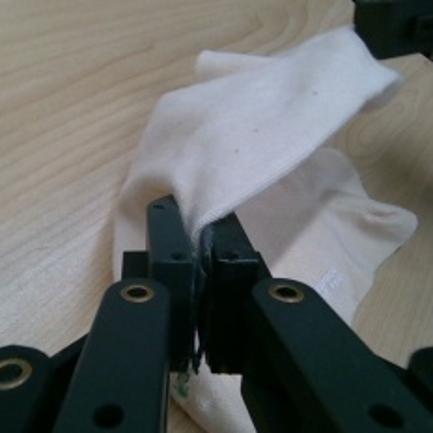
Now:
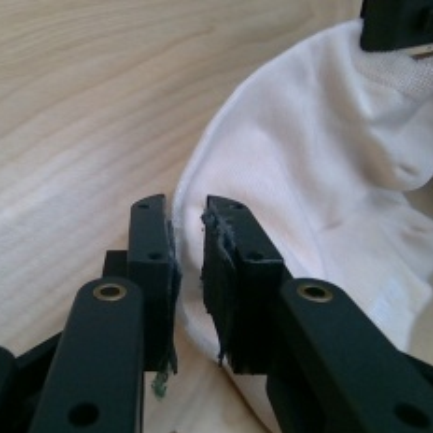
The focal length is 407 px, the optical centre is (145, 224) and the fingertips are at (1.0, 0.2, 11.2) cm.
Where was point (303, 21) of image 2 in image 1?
[250, 32]
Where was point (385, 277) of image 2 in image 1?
[326, 266]
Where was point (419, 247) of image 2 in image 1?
[377, 232]
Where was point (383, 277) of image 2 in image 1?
[324, 266]
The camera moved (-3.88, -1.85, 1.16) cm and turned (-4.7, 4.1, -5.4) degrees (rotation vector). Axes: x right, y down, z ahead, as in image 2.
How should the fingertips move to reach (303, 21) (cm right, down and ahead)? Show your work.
Same point in image 1: (250, 32)
Lens distortion: small
Without the rotation = (250, 32) rotated by (4.7, -4.1, 5.4) degrees = (243, 3)
Disparity in x = 243 − 303 = -60 px
Pixels from centre = 243 − 145 = 98 px
Depth = (focal length × move right − pixels from centre × move ahead) ÷ disparity = (407 × (-3.88) − 98 × 1.16) ÷ (-60) = (-1579.16 − 113.68) ÷ (-60) = -1692.84 ÷ (-60) = 28.2 cm
Right of the camera = (x − centre x) × depth ÷ focal length = (303 − 145) × 28.2 ÷ 407 = 10.9 cm
Down from the camera = (y − centre y) × depth ÷ focal length = (21 − 224) × 28.2 ÷ 407 = -14.1 cm
Offset = (right, down, depth) − fingertips = (10.9, -14.1, 28.2) − (1.0, 0.2, 11.2) = (9.9, -14.3, 17.0) cm
Is that point where the fingertips would close? no
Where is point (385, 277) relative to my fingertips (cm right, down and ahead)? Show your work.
Same point in image 1: (326, 266)
Lens distortion: small
Without the rotation = (326, 266) rotated by (4.7, -4.1, 5.4) degrees = (288, 247)
Disparity in x = 288 − 385 = -97 px
Pixels from centre = 288 − 145 = 143 px
Depth = (focal length × move right − pixels from centre × move ahead) ÷ disparity = (407 × (-3.88) − 143 × 1.16) ÷ (-97) = (-1579.16 − 165.88) ÷ (-97) = -1745.04 ÷ (-97) = 18.0 cm
Right of the camera = (x − centre x) × depth ÷ focal length = (385 − 145) × 18.0 ÷ 407 = 10.6 cm
Down from the camera = (y − centre y) × depth ÷ focal length = (277 − 224) × 18.0 ÷ 407 = 2.3 cm
Offset = (right, down, depth) − fingertips = (10.6, 2.3, 18.0) − (1.0, 0.2, 11.2) = (9.6, 2.1, 6.8) cm
Is that point where the fingertips would close? no
